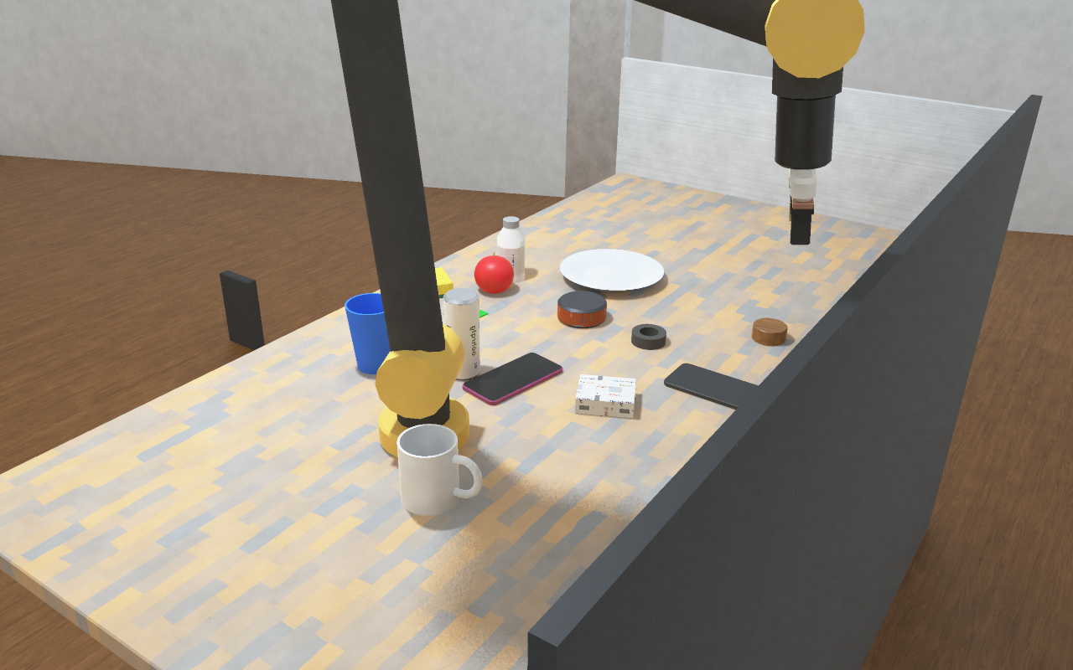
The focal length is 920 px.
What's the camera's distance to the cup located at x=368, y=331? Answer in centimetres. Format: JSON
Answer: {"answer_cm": 137}
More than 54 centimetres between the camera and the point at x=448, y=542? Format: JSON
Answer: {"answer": true}
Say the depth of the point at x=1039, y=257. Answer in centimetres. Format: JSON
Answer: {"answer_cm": 380}
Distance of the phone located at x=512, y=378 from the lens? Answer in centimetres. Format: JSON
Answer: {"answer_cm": 140}
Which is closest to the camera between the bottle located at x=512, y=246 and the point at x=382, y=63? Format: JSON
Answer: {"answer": "point at x=382, y=63"}
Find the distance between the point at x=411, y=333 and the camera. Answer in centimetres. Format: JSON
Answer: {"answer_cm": 115}
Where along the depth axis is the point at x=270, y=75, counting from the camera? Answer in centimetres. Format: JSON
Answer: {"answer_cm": 439}
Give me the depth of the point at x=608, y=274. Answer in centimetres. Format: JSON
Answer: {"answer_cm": 176}
